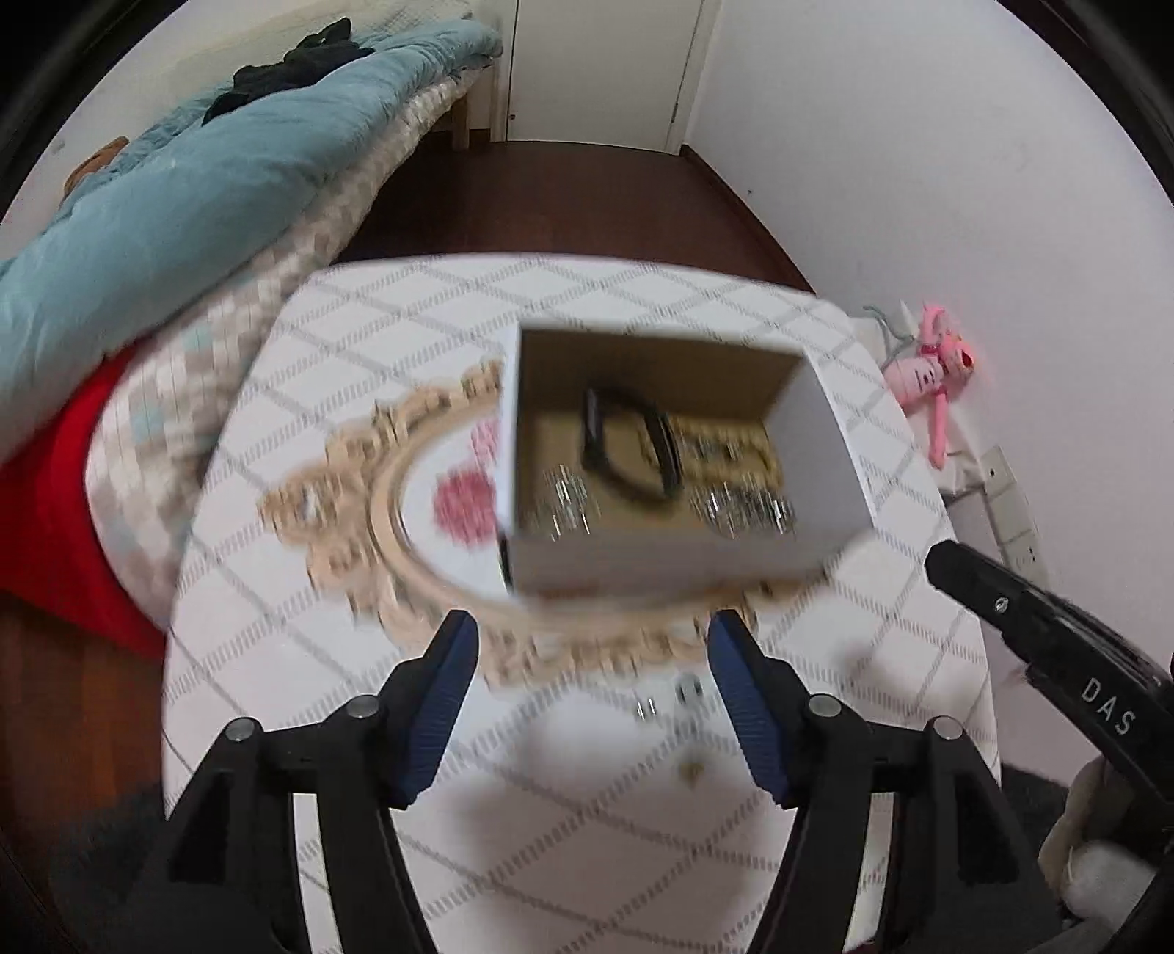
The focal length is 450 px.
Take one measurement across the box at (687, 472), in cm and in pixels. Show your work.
True size ≈ 14.0 cm
Opposite edges: (679, 593), (696, 337)
Apparent size = sqrt((696 - 679)^2 + (593 - 337)^2) = 257 px
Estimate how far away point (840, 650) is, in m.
0.225
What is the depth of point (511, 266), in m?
0.350
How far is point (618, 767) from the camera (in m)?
0.184
